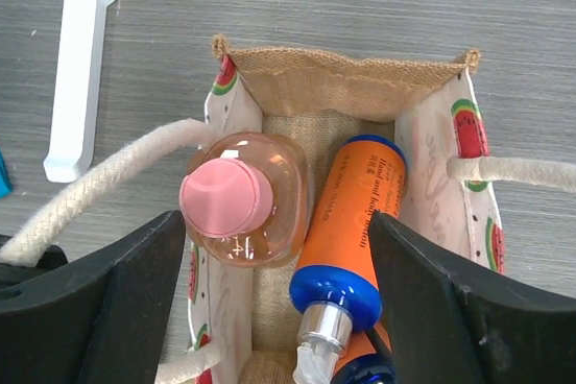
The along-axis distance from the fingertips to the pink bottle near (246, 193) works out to 0.7 centimeters.
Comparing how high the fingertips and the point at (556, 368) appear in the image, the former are higher.
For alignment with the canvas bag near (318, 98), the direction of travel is right.
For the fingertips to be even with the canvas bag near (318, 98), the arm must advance 13.2 centimeters.
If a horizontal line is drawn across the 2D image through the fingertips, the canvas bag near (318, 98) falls above it.
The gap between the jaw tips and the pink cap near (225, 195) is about 2.0 centimeters.
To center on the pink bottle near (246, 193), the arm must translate left.
